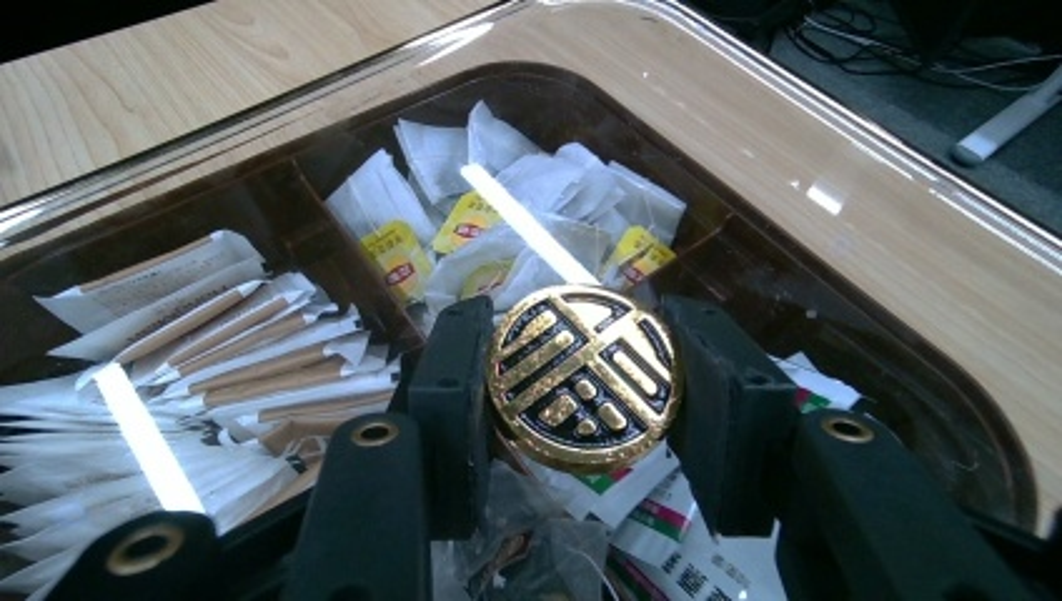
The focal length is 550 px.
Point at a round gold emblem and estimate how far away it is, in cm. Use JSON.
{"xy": [584, 381], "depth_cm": 8.9}
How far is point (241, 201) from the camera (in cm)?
21.2
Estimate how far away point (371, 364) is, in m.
0.19
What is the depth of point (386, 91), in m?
0.33
